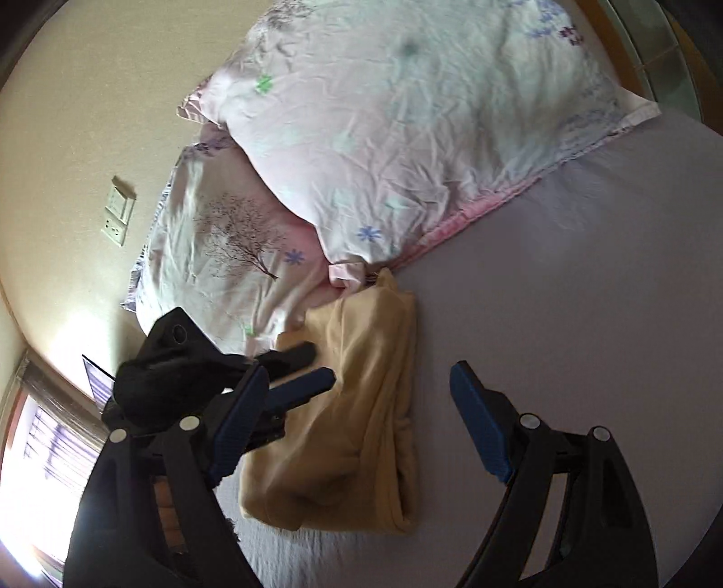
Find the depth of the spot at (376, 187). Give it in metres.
approx. 0.271 metres
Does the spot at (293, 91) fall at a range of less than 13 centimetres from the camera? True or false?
false
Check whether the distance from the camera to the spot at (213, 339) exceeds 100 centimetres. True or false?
false
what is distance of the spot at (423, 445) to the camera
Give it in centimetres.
approx. 19.1 centimetres
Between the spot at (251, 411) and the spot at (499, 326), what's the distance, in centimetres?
approx. 19.1 centimetres
